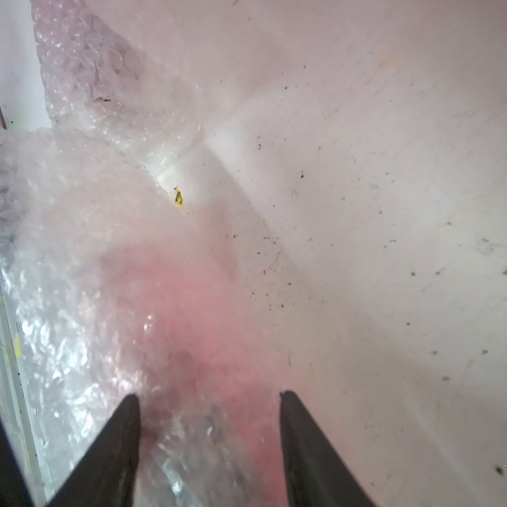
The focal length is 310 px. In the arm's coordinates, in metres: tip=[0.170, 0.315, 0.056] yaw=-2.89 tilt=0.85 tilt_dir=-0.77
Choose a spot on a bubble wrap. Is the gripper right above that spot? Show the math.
Bubble wrap: pixel (114, 96)
Spot straight below the gripper: (274, 381)
Gap right in the image ≈ -0.062 m
Gap up in the image ≈ 0.125 m
Image right, in the arm's axes = (cos(yaw), sin(yaw)) = (cos(-2.89), sin(-2.89)) = (-0.969, -0.249)
Image up, in the arm's axes = (-sin(yaw), cos(yaw)) = (0.249, -0.969)
Move = gap right × image right + gap up × image up = -0.062 × (-0.969, -0.249) + 0.125 × (0.249, -0.969) = (0.091, -0.106) m
Target = tip + move = (0.170, 0.315) + (0.091, -0.106) = (0.261, 0.209) m
Distance to move = √(0.091² + (-0.106)²) = 0.140 m
Lined up (within 0.02 m)? 0.140 ≥ 0.02, so no
